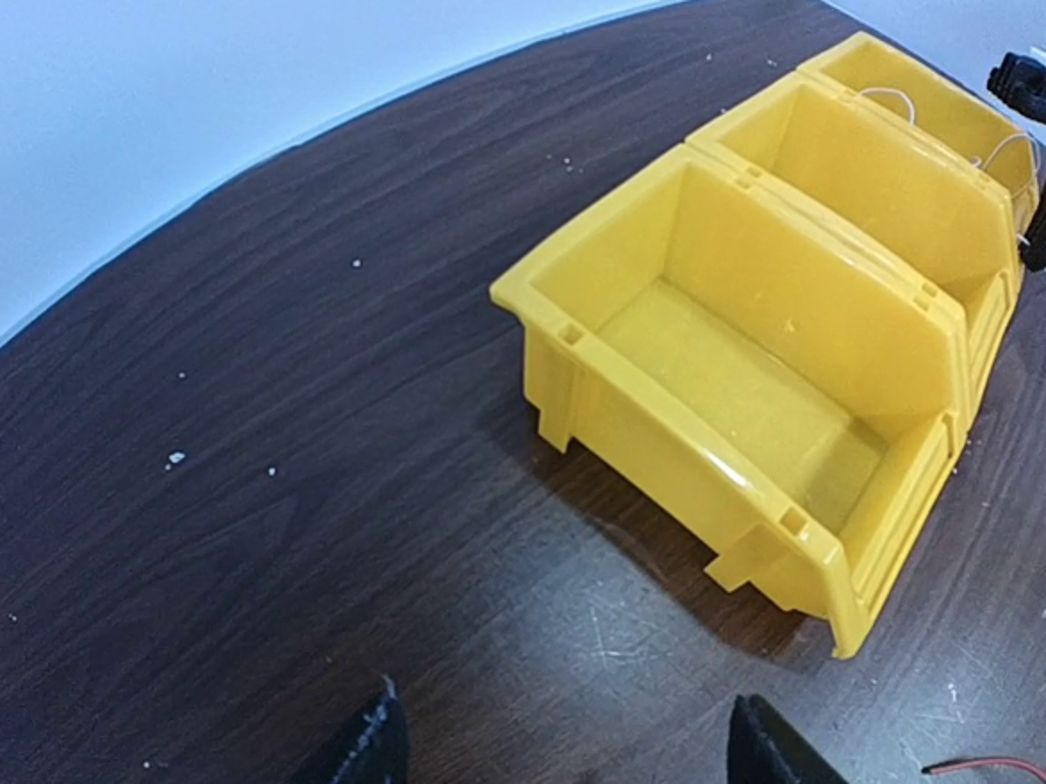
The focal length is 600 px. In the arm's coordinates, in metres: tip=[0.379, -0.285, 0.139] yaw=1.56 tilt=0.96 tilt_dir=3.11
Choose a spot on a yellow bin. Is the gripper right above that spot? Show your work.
Yellow bin: pixel (730, 349)
Spot straight below the gripper: (559, 733)
Gap right in the picture ≈ 0.081 m
Gap up in the picture ≈ 0.170 m
Picture right, in the arm's axes = (cos(yaw), sin(yaw)) = (cos(1.56), sin(1.56)) = (0.011, 1.000)
Picture up, in the arm's axes = (-sin(yaw), cos(yaw)) = (-1.000, 0.011)
Move = gap right × picture right + gap up × picture up = 0.081 × (0.011, 1.000) + 0.170 × (-1.000, 0.011) = (-0.169, 0.083) m
Goal = tip + move = (0.379, -0.285) + (-0.169, 0.083) = (0.210, -0.202) m
Distance to move = √((-0.169)² + 0.083²) = 0.188 m
Lined up (within 0.02 m)? 0.188 ≥ 0.02, so no
